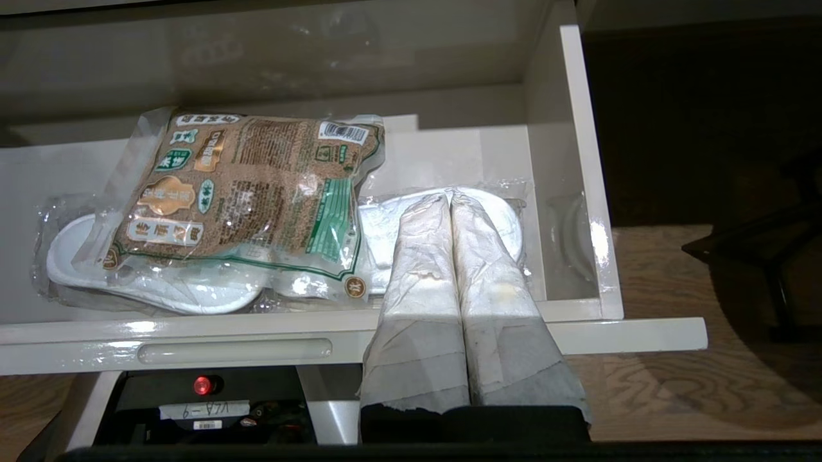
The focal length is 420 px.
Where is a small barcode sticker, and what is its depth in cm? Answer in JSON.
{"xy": [332, 132], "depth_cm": 46.9}
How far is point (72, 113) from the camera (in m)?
0.530
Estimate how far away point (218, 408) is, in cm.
59.2
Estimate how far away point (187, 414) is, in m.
0.594
